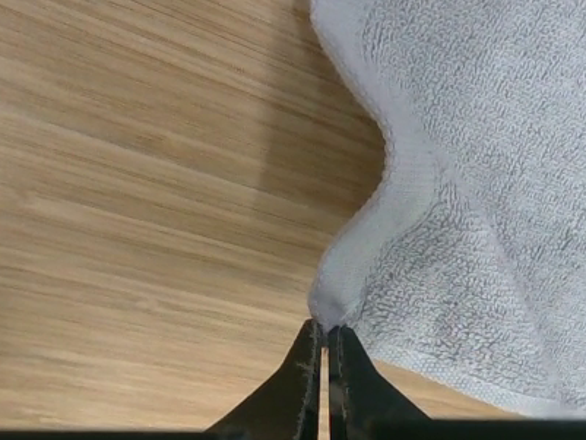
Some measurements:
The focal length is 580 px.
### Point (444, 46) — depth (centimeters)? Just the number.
14.9

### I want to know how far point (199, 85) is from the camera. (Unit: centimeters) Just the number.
14.2

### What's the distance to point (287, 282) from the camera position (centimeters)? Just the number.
16.8

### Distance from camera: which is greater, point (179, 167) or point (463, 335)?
point (463, 335)

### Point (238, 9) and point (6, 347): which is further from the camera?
point (6, 347)

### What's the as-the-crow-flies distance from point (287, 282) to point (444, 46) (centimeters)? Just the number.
7.8

